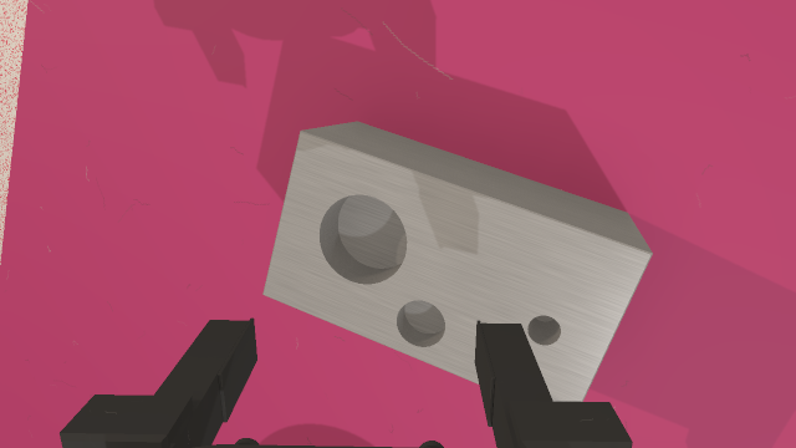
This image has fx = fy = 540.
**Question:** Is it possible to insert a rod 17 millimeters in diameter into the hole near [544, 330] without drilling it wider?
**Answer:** No

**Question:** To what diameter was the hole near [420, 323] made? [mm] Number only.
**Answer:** 19

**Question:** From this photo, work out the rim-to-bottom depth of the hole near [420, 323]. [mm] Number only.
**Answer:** 12

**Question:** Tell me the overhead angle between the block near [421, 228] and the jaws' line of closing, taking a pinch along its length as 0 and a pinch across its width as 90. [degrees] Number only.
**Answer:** 16

